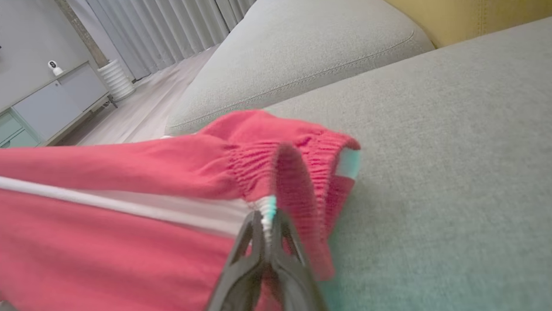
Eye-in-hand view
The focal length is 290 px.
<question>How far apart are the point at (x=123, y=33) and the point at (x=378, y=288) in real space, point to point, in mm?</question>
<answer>4412</answer>
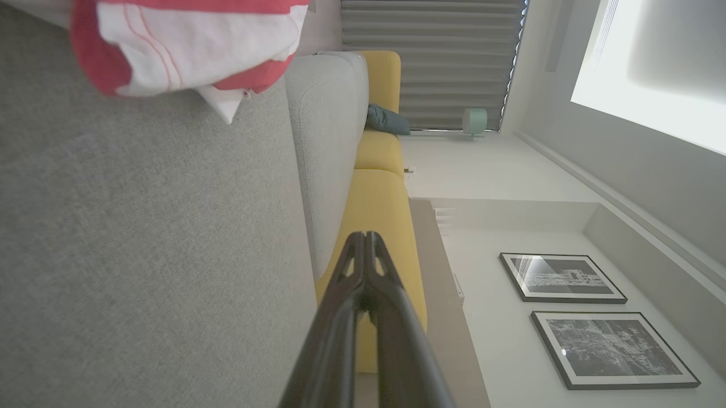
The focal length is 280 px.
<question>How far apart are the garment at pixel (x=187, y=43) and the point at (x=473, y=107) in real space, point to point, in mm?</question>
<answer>4085</answer>
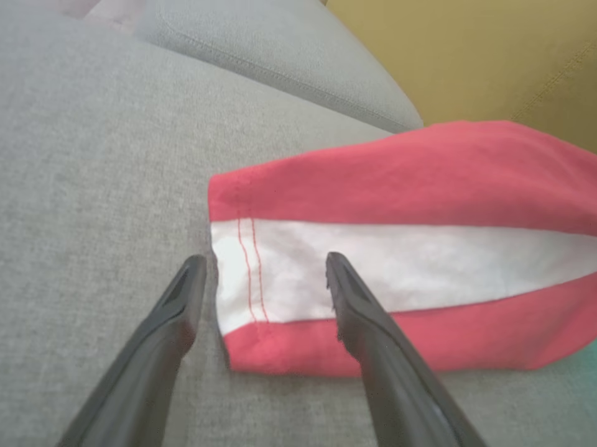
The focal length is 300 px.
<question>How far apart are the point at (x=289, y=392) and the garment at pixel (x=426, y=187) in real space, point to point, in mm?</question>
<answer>98</answer>
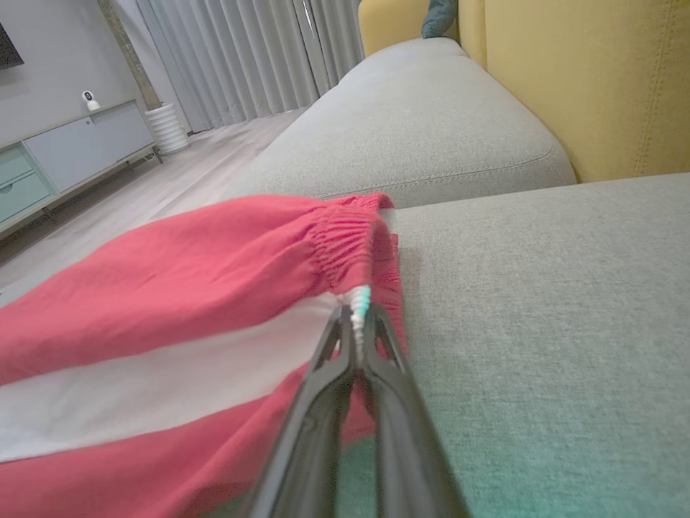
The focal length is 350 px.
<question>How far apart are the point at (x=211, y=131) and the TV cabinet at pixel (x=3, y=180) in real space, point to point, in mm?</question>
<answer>2185</answer>
